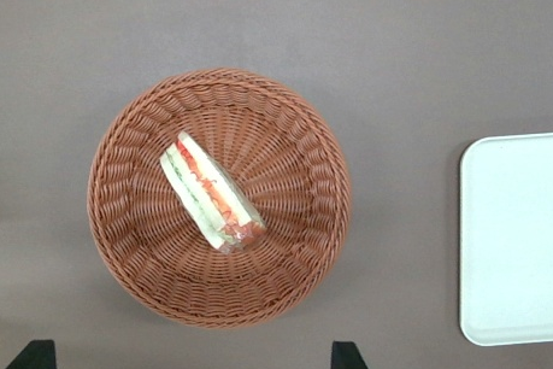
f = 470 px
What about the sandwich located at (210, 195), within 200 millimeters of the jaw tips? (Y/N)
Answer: N
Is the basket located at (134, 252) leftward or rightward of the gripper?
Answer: left
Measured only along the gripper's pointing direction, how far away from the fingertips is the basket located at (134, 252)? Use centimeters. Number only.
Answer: 39.0
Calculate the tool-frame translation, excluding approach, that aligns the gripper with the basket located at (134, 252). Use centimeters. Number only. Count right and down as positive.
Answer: [-10.3, 7.8]
